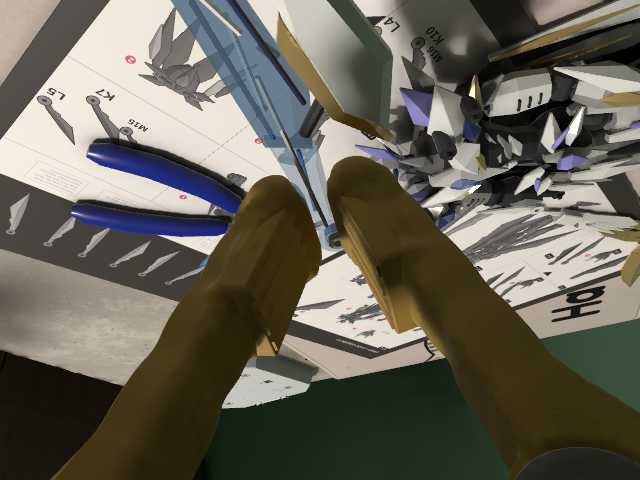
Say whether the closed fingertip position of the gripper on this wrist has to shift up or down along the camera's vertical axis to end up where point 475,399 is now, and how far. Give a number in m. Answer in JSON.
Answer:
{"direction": "down", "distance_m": 0.033}

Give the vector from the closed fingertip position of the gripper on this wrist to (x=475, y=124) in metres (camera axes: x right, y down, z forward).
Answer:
(0.053, -0.032, 0.036)

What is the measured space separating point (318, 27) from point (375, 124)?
0.027m

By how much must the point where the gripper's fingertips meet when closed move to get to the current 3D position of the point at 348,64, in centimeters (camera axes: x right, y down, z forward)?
(0.4, -2.1, -5.4)

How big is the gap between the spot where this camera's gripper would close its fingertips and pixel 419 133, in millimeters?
88

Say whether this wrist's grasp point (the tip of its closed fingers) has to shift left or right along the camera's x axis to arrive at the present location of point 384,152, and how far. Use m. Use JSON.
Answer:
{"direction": "right", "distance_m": 0.024}

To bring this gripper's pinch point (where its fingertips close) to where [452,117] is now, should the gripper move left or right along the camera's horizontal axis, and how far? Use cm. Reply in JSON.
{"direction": "right", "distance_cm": 4.4}

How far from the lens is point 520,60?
189 mm

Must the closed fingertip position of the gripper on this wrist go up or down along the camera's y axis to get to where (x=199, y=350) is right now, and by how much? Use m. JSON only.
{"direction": "down", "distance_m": 0.029}

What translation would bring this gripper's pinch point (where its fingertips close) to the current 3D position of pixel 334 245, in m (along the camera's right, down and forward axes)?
(0.003, 0.010, 0.005)

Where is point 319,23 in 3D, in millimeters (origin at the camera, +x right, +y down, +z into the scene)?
(0, -33, 74)

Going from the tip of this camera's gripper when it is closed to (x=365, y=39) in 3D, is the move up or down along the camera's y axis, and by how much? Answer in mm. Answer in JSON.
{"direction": "up", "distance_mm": 24}

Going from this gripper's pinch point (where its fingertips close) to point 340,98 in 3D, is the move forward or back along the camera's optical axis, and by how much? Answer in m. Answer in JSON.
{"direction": "back", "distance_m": 0.048}

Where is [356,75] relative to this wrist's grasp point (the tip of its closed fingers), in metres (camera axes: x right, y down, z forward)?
(0.005, -0.020, -0.052)

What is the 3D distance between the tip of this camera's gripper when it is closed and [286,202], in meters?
0.018

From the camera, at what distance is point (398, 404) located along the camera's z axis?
2.585 ft

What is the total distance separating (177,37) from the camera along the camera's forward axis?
0.168m

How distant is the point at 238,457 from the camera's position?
0.856m
